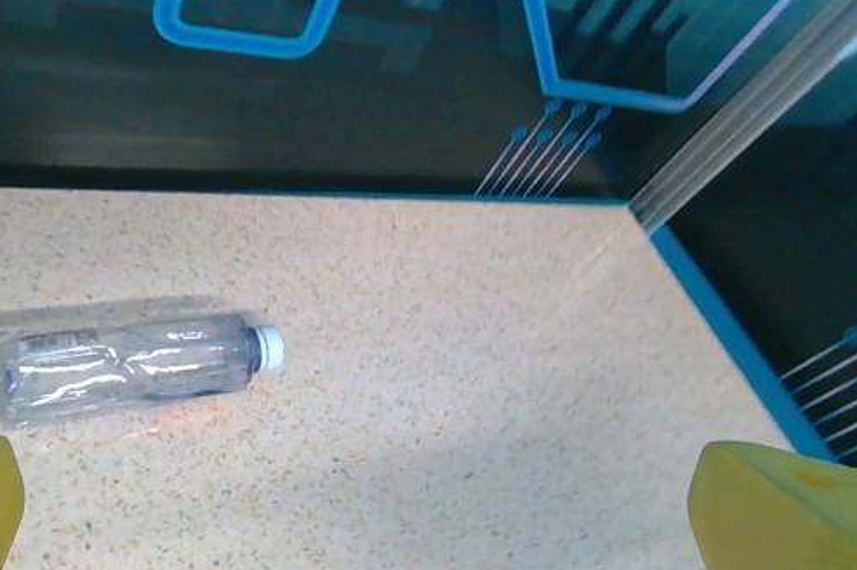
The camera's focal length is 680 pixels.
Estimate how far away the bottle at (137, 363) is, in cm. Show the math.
True span ≈ 17.7 cm
Edges: (5, 383), (282, 343)
Span in pixels = √((282 − 5)² + (383 − 343)²) = 280 px
Depth = focal length × true span / span in pixels = 680 × 17.7 / 280 = 43.0 cm
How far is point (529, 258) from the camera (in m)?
0.717
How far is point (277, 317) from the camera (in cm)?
54.5
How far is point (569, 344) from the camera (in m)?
0.652
